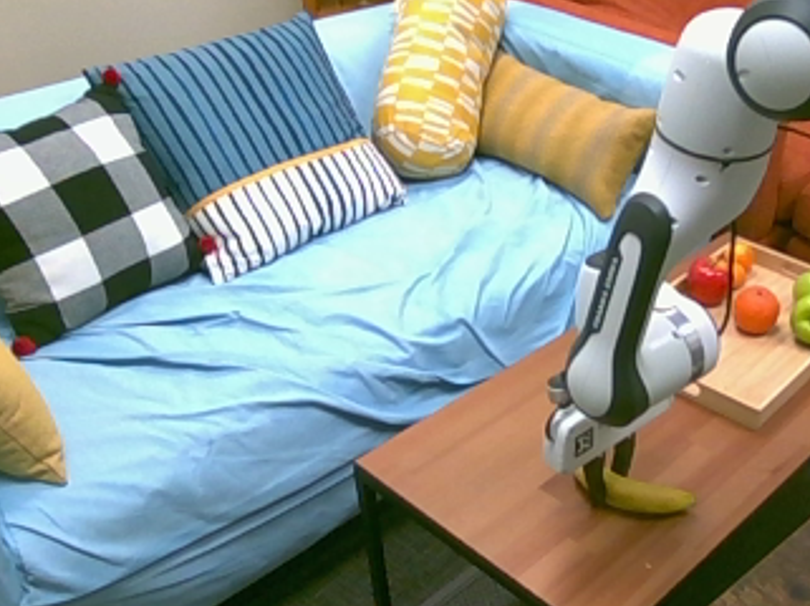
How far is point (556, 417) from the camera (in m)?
1.145
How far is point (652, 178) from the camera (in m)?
0.945
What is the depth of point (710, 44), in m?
0.866
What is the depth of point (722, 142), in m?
0.896
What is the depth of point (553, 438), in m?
1.153
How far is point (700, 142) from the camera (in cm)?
90.3
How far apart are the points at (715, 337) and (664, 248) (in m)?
0.179
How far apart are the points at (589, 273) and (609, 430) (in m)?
0.215
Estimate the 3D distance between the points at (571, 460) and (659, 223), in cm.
35.7
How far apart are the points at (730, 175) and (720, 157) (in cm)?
2.0
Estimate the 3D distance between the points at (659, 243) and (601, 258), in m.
0.183
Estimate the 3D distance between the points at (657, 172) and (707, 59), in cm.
11.8
